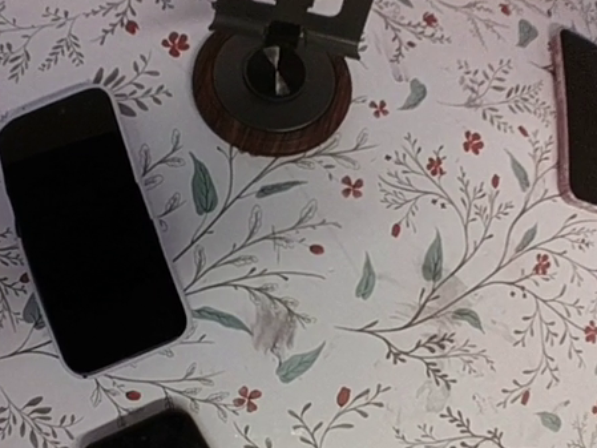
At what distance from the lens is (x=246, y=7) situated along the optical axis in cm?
18.9

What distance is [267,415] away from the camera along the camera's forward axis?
0.23m

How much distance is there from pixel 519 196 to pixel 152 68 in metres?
0.25

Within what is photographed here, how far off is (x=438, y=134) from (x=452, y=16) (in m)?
0.10

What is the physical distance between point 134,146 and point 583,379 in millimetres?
343

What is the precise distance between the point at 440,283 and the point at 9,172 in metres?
0.26

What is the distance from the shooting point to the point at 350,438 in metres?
0.24

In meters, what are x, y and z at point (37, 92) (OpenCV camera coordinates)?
(-0.153, -0.081, 0.232)

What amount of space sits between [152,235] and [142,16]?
0.459 feet

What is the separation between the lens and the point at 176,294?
22.1cm

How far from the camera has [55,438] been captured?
0.678 ft

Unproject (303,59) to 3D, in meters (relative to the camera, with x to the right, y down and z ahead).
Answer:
(0.004, -0.096, 0.254)

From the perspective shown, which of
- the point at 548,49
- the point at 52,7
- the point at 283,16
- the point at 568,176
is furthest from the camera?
the point at 548,49

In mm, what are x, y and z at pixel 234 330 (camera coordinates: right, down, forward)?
(-34, 57, 236)

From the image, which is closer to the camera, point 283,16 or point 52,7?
point 283,16

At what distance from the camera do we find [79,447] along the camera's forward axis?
0.21 metres

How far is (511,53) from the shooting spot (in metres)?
0.30

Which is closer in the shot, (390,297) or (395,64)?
(390,297)

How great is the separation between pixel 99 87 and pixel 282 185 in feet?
0.40

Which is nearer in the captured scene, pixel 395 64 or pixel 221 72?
pixel 221 72

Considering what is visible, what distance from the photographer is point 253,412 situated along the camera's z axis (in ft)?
0.76

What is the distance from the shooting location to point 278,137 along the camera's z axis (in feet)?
0.81

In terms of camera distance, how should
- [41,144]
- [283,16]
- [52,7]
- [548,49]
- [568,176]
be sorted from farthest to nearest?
1. [548,49]
2. [568,176]
3. [52,7]
4. [41,144]
5. [283,16]
